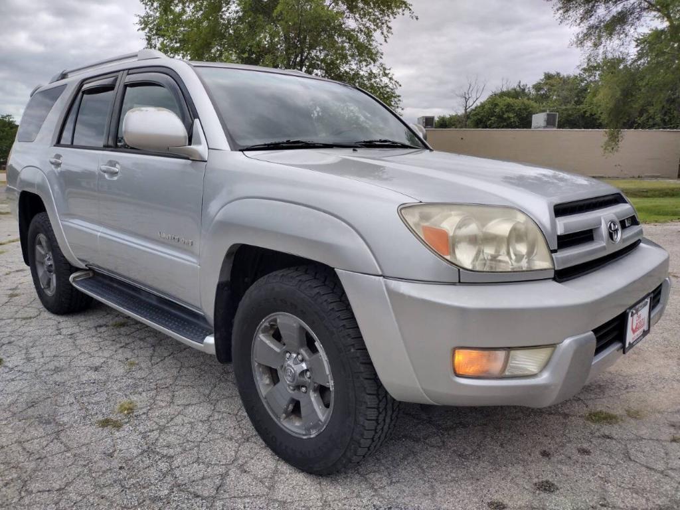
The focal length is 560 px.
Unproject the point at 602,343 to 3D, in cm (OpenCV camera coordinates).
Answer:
(98, 33, 209)

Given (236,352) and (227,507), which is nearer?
(227,507)

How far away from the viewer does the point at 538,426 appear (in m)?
2.63

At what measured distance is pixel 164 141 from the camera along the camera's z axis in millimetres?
2521

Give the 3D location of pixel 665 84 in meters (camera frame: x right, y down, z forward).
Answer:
(9.59, -5.02, 16.52)

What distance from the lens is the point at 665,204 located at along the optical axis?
14195 mm

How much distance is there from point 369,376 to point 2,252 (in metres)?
6.93

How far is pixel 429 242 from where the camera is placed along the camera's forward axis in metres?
1.84

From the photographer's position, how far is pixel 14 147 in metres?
4.55

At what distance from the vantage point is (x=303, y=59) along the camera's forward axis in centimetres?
1970

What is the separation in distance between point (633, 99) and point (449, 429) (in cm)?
1887

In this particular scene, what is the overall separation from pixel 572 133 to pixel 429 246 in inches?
1489

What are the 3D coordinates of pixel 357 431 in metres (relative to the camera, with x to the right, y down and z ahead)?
(0.06, 0.63, 2.01)

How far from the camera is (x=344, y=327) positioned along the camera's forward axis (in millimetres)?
1968

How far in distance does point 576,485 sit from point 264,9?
20663mm

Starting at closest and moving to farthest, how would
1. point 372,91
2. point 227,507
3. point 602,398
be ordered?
point 227,507 → point 602,398 → point 372,91

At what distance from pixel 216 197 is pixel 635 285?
1.77 meters

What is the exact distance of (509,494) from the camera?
2.12 m

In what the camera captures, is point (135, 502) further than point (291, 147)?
No

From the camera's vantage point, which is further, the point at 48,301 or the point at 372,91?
the point at 372,91

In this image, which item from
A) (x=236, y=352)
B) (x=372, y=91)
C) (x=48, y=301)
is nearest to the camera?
(x=236, y=352)

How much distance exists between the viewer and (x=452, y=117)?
57.8m

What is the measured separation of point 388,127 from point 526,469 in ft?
7.06
